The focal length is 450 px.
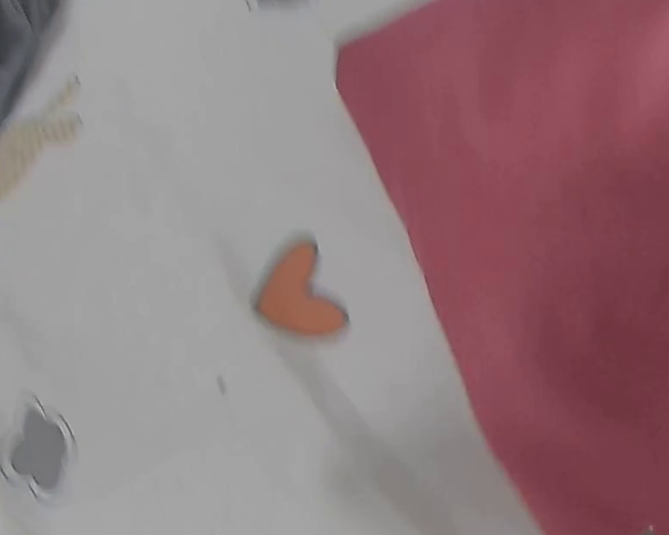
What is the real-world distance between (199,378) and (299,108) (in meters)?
0.13

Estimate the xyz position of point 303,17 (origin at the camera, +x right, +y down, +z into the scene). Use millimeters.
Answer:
(-20, -135, 232)

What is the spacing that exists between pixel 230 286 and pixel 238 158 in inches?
2.41

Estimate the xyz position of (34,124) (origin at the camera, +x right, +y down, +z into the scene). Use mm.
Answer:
(-194, -94, 265)

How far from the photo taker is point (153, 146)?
22.4 cm

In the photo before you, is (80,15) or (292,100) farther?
(80,15)

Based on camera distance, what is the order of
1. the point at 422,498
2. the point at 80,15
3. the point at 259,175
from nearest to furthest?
the point at 422,498 < the point at 259,175 < the point at 80,15

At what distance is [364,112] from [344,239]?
4.9 cm

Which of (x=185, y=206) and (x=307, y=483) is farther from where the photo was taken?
(x=185, y=206)

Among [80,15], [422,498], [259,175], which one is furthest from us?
[80,15]

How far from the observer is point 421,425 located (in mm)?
146

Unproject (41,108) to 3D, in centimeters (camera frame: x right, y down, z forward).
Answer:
(-19.1, -10.5, 26.9)

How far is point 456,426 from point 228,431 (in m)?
0.09

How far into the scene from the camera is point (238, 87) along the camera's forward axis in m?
0.22

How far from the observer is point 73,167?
0.24 meters

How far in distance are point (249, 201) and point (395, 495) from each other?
0.434 ft

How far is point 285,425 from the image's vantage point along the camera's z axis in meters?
0.16

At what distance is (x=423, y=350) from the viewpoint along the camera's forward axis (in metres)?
0.15

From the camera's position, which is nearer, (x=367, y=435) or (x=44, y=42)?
(x=367, y=435)

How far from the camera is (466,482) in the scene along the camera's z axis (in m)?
0.14

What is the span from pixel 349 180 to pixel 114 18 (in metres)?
0.23

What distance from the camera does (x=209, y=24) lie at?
0.25 m

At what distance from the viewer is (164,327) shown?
186 millimetres
